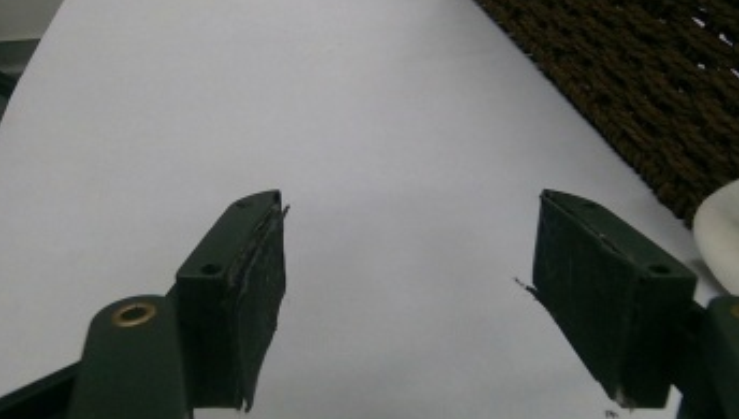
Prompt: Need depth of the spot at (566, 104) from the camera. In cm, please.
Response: 23.8 centimetres.

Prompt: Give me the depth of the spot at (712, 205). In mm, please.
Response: 152 millimetres.

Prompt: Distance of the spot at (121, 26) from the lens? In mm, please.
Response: 275 millimetres.

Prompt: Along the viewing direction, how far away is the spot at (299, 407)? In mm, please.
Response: 134 millimetres.

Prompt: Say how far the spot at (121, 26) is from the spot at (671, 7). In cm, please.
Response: 28.5 centimetres.

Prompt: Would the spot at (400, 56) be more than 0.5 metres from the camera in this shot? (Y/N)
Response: N.

